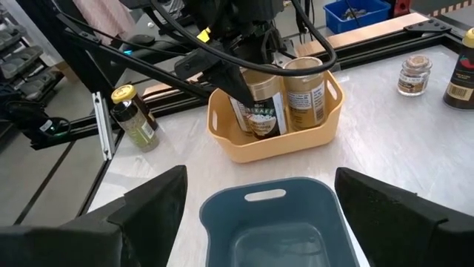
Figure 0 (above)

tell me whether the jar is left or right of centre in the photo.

right

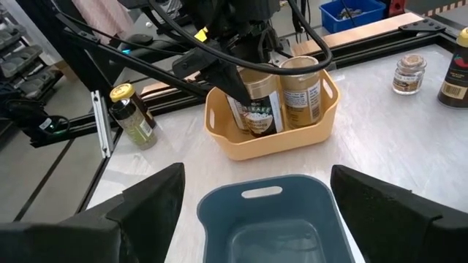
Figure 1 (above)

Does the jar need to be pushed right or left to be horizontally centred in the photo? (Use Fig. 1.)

left

